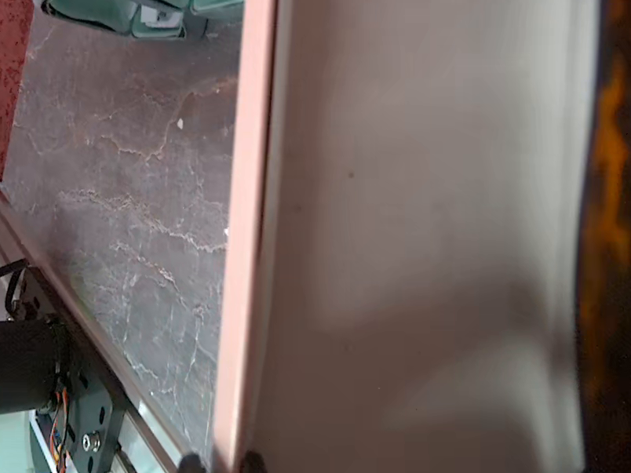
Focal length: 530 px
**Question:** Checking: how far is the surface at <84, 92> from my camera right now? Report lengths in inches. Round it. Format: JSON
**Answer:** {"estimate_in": 16}

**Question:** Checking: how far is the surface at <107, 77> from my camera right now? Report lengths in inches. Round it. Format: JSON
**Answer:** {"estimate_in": 15}

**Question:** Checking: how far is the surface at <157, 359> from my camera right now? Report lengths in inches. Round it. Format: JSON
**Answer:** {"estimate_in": 12}

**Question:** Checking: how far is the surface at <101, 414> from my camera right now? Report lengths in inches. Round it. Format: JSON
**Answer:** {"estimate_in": 13}

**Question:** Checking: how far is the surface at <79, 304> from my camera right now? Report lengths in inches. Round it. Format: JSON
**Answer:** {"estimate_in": 15}

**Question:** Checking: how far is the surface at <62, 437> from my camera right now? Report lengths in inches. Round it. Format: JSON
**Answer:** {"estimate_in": 14}

